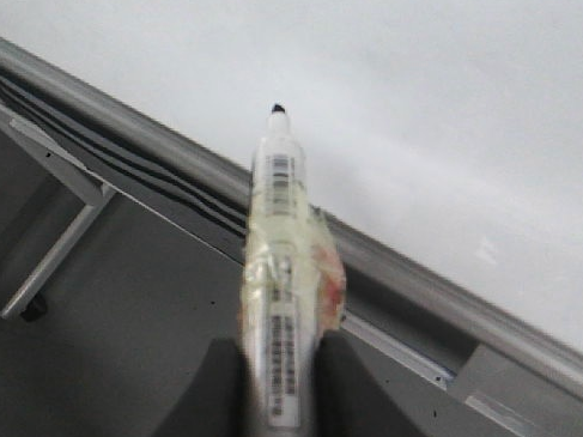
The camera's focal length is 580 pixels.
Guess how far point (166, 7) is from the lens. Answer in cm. Point (166, 7) has a depth from the camera of 26.6 cm.
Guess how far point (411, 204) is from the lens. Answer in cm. Point (411, 204) has a depth from the camera of 24.5 cm.
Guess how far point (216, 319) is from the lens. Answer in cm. Point (216, 319) has a depth from the camera of 113.6 cm.
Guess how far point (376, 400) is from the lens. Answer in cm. Point (376, 400) has a depth from the camera of 8.8 cm.
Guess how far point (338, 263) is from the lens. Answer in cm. Point (338, 263) has a depth from the camera of 13.7 cm.
